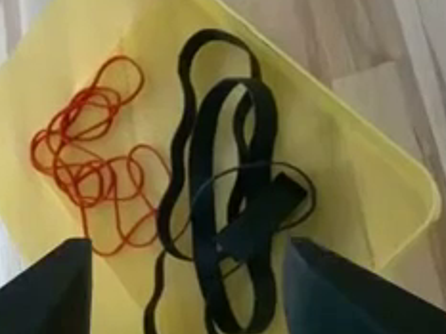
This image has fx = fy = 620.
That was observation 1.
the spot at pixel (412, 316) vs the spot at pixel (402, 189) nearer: spot at pixel (412, 316)
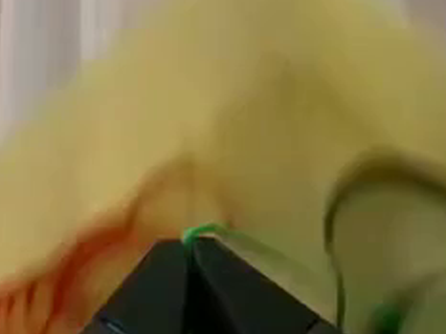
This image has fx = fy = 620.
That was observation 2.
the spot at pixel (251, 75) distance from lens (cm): 24.4
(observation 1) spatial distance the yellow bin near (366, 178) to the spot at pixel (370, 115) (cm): 3.5
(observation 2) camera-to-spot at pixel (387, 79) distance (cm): 23.4
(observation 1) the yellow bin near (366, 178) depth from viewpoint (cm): 35.0
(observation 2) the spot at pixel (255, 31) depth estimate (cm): 25.3
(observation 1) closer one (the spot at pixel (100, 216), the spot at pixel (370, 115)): spot at pixel (370, 115)
